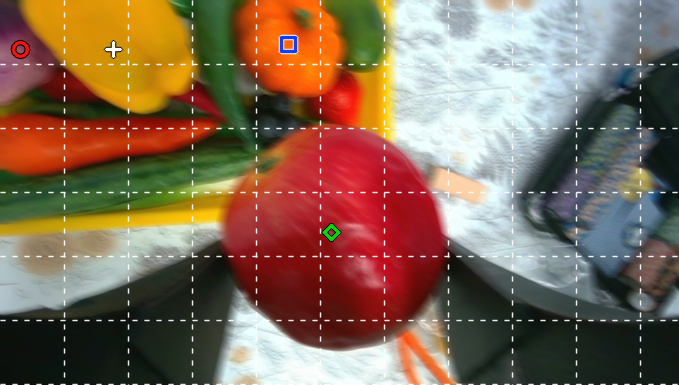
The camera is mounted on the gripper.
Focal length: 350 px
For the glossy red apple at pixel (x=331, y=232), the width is 3 inches.
